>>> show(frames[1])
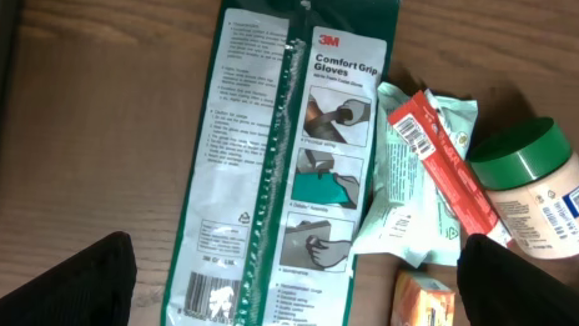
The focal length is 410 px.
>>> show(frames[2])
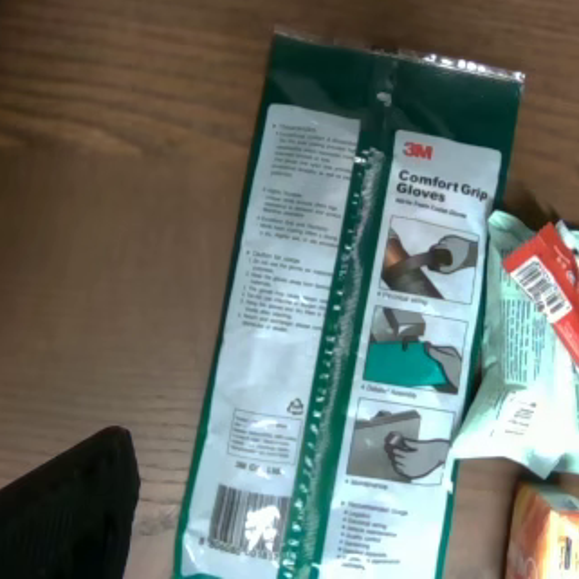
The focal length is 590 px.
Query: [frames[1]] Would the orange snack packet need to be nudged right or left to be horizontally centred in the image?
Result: left
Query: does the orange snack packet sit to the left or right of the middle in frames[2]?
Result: right
